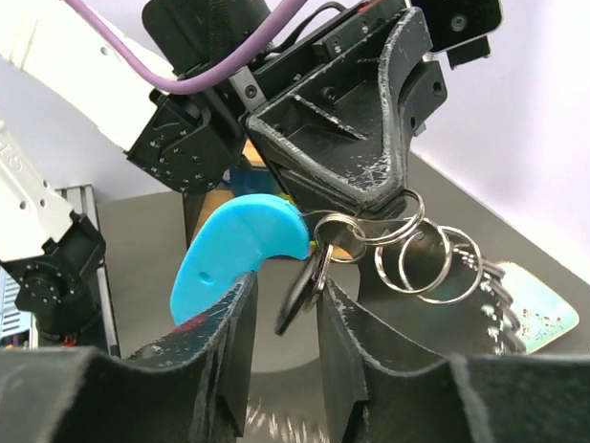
Query: Figure out whether the spot at pixel <145, 106> or the spot at pixel <369, 39> is nearer the camera.
Result: The closer one is the spot at pixel <369, 39>.
Query: Is the spot at pixel <540, 166> in excess of 10 in from the lens?
Result: yes
Query: whats closer to the camera the spot at pixel <352, 25> or the spot at pixel <204, 317>
Result: The spot at pixel <204, 317> is closest.
Query: The spot at pixel <570, 353> is how far from the camera?
Result: The depth is 19.9 in.
Query: Say how far the spot at pixel <369, 39> is from the spot at pixel <352, 25>.
Result: Just about 0.4 in.
Query: Say the depth of the spot at pixel <233, 160>.
Result: It's 10.4 in away.
